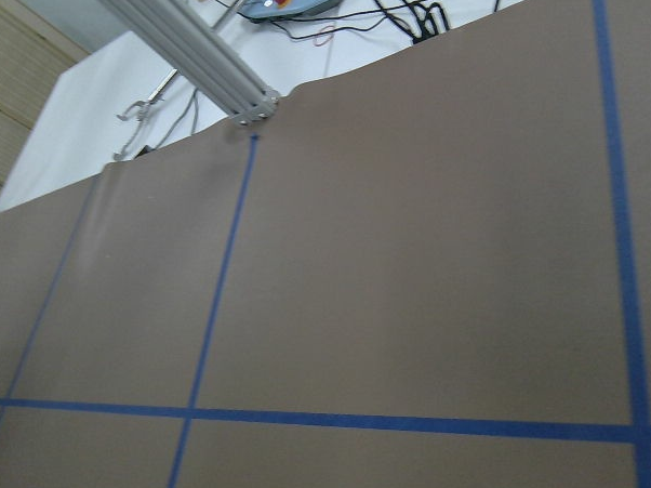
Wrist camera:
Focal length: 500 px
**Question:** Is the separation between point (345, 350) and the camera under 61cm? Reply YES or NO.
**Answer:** YES

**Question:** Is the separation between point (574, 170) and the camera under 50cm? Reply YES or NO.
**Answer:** YES

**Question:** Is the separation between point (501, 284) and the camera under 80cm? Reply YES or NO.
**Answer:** YES

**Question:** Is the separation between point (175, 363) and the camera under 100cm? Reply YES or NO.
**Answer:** YES

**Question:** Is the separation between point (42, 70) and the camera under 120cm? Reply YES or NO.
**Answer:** NO

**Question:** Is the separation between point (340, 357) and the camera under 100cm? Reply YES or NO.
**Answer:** YES

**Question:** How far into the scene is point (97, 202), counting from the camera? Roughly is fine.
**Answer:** around 84cm

